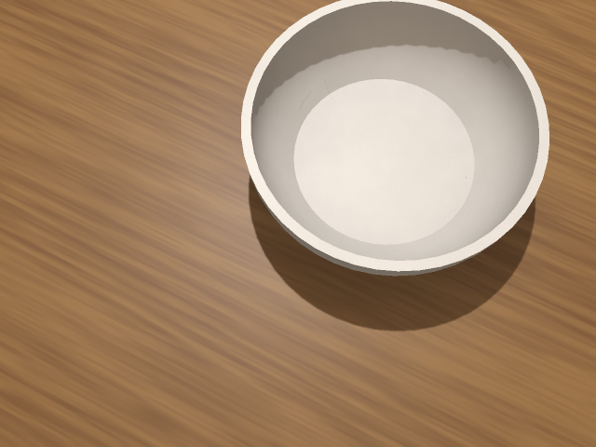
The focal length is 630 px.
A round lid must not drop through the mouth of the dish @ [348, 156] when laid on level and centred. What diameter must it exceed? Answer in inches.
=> Around 5.2 inches
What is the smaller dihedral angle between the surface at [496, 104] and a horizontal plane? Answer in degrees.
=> Around 61°
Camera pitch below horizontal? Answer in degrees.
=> Around 72°
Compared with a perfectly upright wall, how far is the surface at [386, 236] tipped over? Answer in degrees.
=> Around 90°
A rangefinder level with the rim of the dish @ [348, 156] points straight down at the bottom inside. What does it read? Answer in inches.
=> Around 1.6 inches
